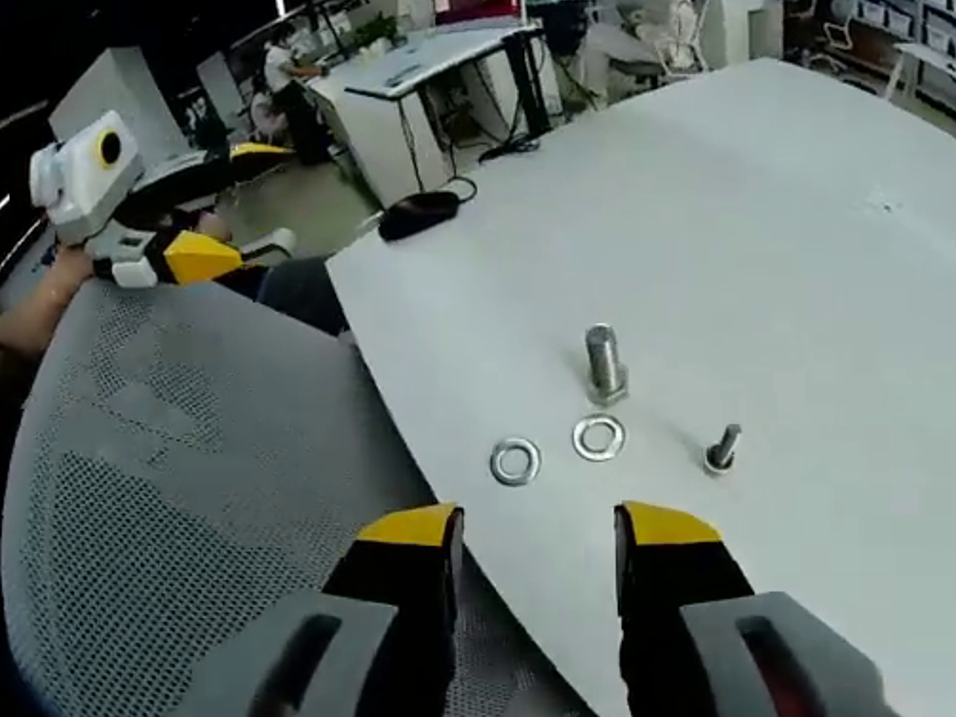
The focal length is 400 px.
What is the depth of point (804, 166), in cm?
41.3
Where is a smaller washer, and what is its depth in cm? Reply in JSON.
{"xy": [599, 419], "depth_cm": 27.1}
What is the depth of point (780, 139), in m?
0.465
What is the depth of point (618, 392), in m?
0.275
